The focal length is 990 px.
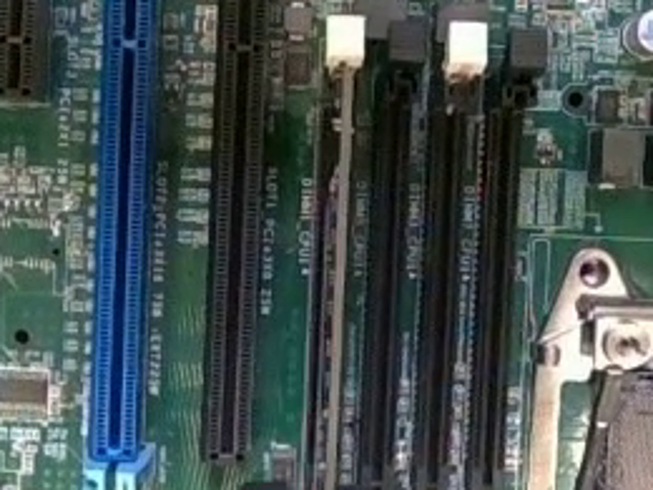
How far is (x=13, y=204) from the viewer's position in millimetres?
182

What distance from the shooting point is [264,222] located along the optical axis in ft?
0.610

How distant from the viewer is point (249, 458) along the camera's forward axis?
189mm

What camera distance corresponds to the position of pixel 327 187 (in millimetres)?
182

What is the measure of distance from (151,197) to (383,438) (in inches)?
2.45

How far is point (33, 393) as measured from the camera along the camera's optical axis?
18.5 cm

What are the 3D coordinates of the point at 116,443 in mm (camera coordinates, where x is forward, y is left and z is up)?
(179, 38, -36)

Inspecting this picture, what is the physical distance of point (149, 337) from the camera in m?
0.186

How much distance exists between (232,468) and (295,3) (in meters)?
0.089

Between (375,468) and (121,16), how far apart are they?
95 millimetres

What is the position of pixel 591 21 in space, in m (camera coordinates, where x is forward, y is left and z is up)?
(0.188, -0.049, 0.042)

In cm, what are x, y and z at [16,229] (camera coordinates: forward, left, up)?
(18.3, 5.9, 0.3)

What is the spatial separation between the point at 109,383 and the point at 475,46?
0.088 meters

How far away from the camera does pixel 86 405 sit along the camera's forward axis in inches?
7.30

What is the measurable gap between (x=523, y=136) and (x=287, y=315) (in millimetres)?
55

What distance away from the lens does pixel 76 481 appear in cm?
18.7

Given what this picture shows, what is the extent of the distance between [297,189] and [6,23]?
6.1cm

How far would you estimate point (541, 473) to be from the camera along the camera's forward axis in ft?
0.630
